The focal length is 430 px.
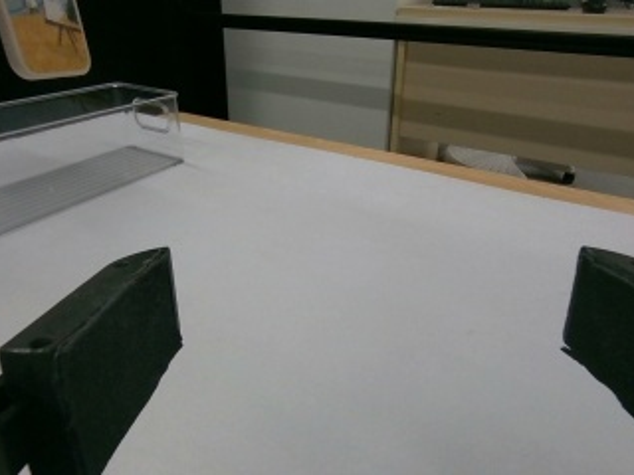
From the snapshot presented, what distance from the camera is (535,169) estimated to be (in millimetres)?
1970

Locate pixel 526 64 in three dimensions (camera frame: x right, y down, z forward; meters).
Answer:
(0.623, -0.517, 1.252)

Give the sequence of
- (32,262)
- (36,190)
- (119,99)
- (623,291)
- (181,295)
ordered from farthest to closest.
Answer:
(119,99)
(36,190)
(32,262)
(181,295)
(623,291)

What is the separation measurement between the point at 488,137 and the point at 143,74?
1230 mm

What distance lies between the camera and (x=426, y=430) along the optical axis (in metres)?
0.191

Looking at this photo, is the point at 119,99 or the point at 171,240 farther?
the point at 119,99

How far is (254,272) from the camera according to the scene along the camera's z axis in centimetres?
29.7

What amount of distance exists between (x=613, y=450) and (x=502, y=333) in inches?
3.00

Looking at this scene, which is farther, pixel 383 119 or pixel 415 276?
pixel 383 119

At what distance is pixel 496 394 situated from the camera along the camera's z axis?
207 millimetres

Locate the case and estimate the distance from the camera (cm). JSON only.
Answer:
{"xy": [38, 34], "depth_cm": 35.1}

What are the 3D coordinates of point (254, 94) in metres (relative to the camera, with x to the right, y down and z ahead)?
(-0.260, -0.603, 1.815)

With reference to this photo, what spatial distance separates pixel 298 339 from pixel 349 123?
1.475 m

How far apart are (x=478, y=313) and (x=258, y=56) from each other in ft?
5.550

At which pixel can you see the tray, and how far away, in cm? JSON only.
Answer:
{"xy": [42, 139], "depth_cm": 41.5}

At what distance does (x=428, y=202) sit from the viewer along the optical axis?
389 mm

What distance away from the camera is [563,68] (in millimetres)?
1207

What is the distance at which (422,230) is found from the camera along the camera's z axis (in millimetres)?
346

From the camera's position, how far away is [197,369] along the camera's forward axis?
8.82 inches
